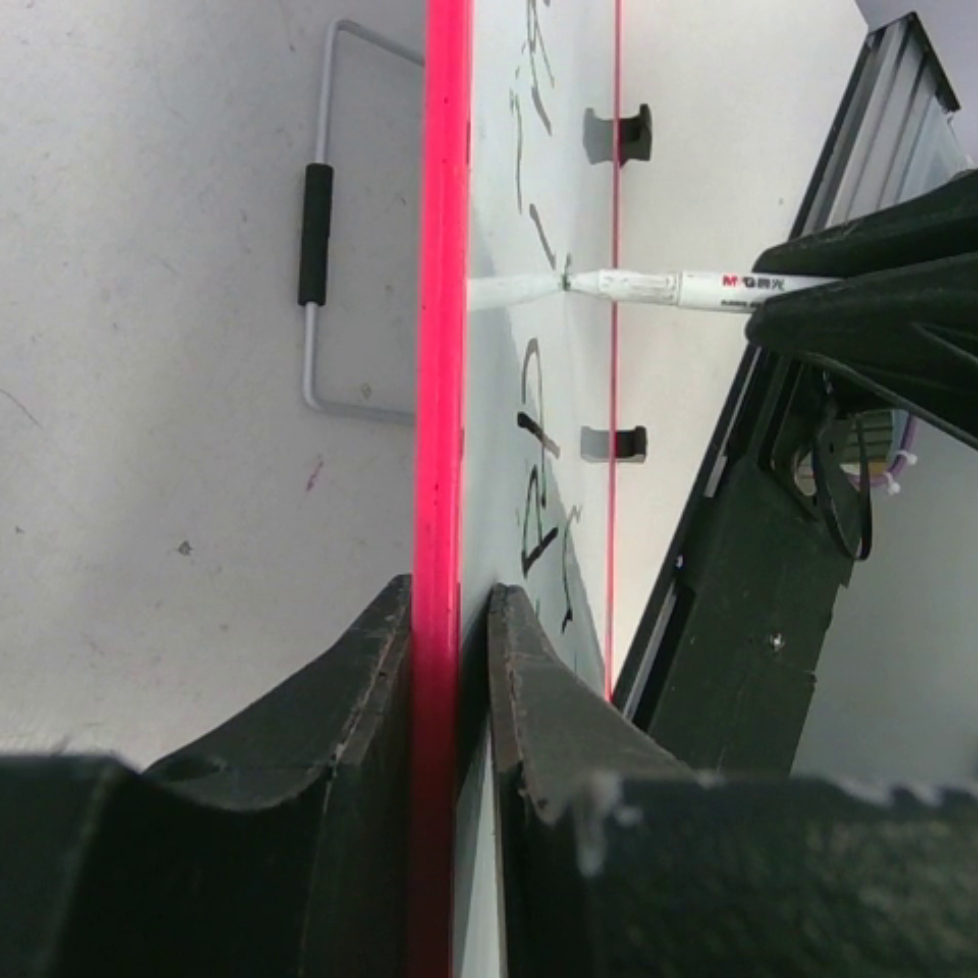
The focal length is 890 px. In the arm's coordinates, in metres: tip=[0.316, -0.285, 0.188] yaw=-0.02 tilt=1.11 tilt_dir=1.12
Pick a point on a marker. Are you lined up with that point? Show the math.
Marker: pixel (691, 290)
Going straight down, the gripper lands at: (118, 576)
Gap right in the image ≈ 0.088 m
Gap up in the image ≈ 0.076 m
Image right, in the arm's axes = (cos(yaw), sin(yaw)) = (cos(-0.02), sin(-0.02)) = (1.000, -0.020)
Image up, in the arm's axes = (-sin(yaw), cos(yaw)) = (0.020, 1.000)
Move = gap right * image right + gap up * image up = 0.088 * (1.000, -0.020) + 0.076 * (0.020, 1.000) = (0.090, 0.074) m
Target = tip + move = (0.316, -0.285) + (0.090, 0.074) = (0.406, -0.211) m
Distance to move = sqrt(0.090^2 + 0.074^2) = 0.117 m
Lined up (within 0.02 m)? 0.117 >= 0.02, so no
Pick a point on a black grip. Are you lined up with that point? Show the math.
Black grip: pixel (320, 174)
Going straight down, the gripper lands at: (118, 576)
Gap right in the image ≈ 0.068 m
Gap up in the image ≈ 0.152 m
Image right, in the arm's axes = (cos(yaw), sin(yaw)) = (cos(-0.02), sin(-0.02)) = (1.000, -0.020)
Image up, in the arm's axes = (-sin(yaw), cos(yaw)) = (0.020, 1.000)
Move = gap right * image right + gap up * image up = 0.068 * (1.000, -0.020) + 0.152 * (0.020, 1.000) = (0.071, 0.151) m
Target = tip + move = (0.316, -0.285) + (0.071, 0.151) = (0.387, -0.134) m
Distance to move = sqrt(0.071^2 + 0.151^2) = 0.167 m
Lined up (within 0.02 m)? 0.167 >= 0.02, so no
